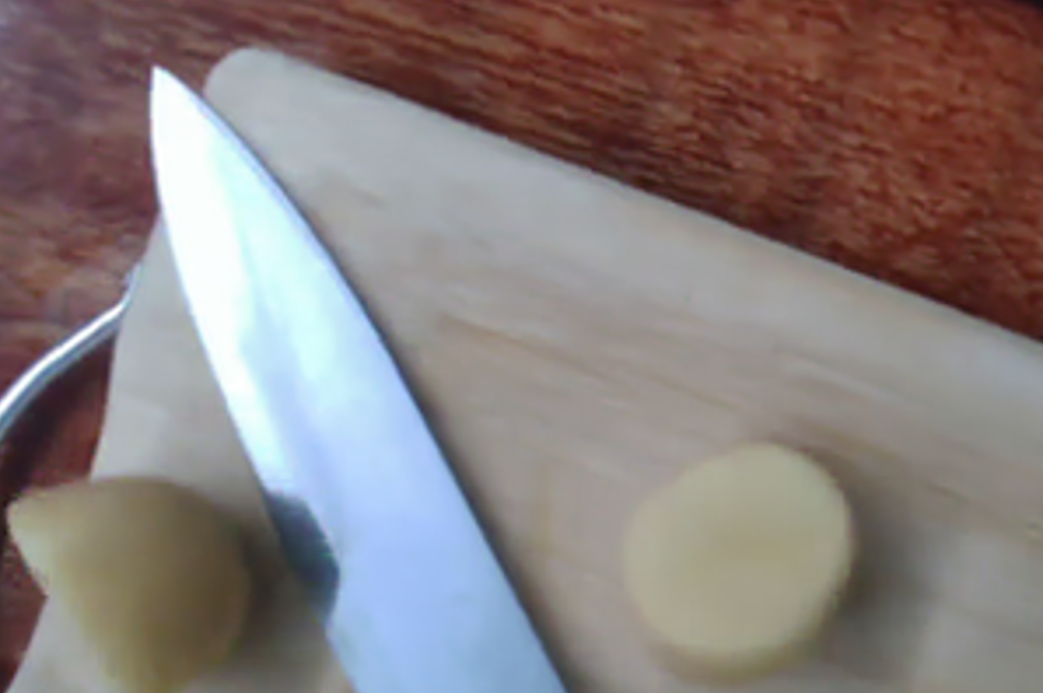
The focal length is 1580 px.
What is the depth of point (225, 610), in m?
0.320
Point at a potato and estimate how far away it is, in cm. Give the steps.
Position in the image: (127, 544)
Opposite edges: (88, 485), (215, 665)
Size in pixels = √((215 - 88)² + (665 - 485)²) = 220 px
True size ≈ 4.3 cm
Depth = focal length × true size / size in pixels = 1580 × 4.3 / 220 = 30.9 cm
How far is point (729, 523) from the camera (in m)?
0.325
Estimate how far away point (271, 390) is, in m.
0.330
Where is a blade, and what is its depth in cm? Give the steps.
Position in the image: (432, 631)
Opposite edges: (276, 523), (435, 441)
Size in pixels = √((435 - 276)² + (523 - 441)²) = 179 px
True size ≈ 3.8 cm
Depth = focal length × true size / size in pixels = 1580 × 3.8 / 179 = 33.5 cm
